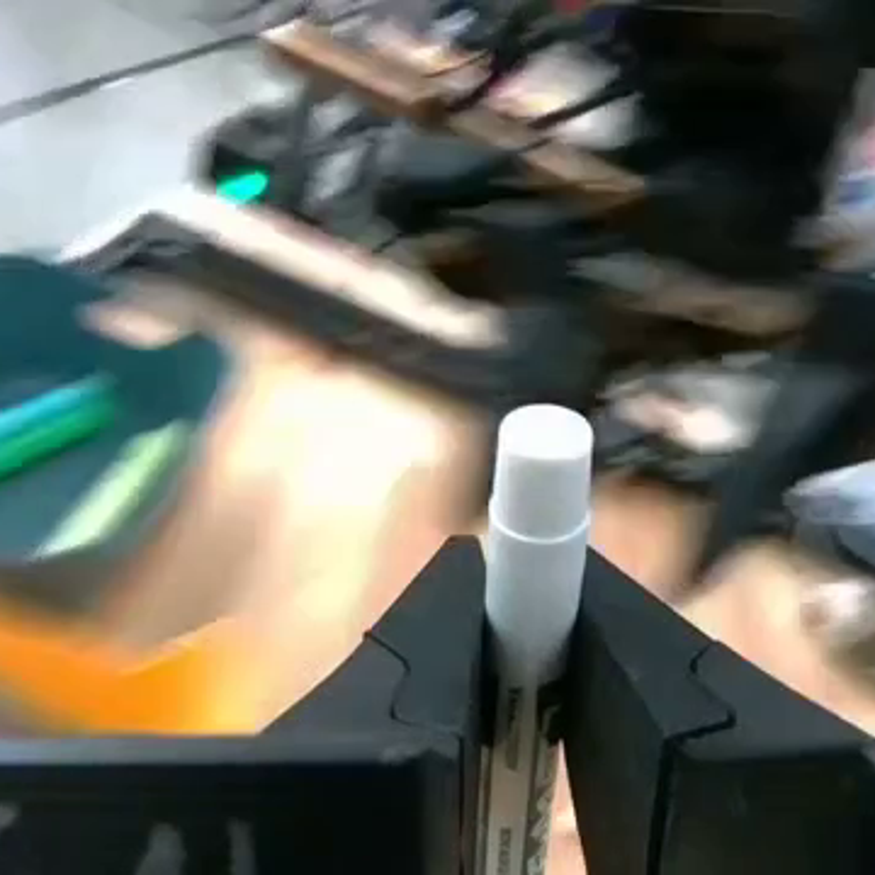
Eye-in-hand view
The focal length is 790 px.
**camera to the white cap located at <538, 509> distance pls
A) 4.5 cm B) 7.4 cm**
B)

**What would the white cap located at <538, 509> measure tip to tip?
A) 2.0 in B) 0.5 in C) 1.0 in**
B)

